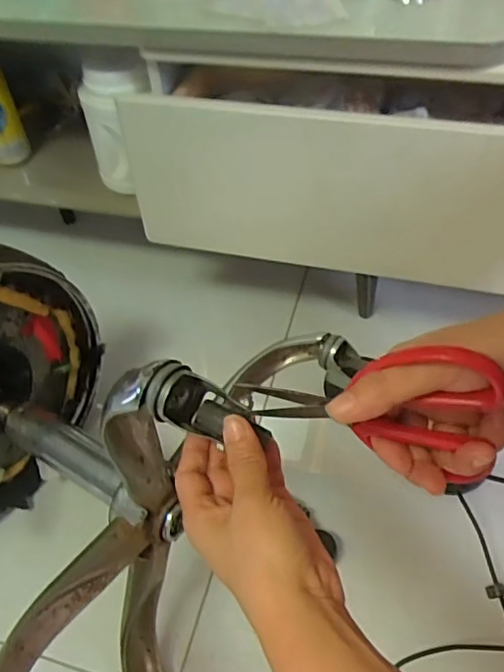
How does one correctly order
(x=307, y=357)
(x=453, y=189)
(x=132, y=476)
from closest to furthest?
(x=132, y=476)
(x=307, y=357)
(x=453, y=189)

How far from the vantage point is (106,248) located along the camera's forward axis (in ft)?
3.391

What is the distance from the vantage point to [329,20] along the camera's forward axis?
0.611m

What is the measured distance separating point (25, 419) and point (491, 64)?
0.628 meters

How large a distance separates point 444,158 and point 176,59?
34.0 centimetres

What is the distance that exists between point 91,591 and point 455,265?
0.554 metres

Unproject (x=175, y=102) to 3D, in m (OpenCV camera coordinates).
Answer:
(-0.086, -0.259, 0.627)

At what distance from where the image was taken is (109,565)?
0.458 meters

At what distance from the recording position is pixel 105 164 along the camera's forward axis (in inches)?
32.49

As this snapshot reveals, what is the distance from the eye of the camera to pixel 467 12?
2.325 ft

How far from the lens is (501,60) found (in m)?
0.611

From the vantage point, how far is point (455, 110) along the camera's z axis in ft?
2.425

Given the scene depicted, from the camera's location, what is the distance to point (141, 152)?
703 mm

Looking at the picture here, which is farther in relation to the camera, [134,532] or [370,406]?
[134,532]

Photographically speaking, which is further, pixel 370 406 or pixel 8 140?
pixel 8 140

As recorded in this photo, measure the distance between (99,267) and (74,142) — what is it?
22.2cm

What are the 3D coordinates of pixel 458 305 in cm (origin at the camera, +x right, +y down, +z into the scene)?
(32.6, -4.8, 88.4)

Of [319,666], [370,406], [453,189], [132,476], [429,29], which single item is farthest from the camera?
[429,29]

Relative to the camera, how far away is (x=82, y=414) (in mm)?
755

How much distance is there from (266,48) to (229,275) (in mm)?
426

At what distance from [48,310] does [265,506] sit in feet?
1.542

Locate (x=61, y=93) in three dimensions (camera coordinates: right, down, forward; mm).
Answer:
(-343, -434, 1009)

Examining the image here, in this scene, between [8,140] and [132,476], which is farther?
[8,140]
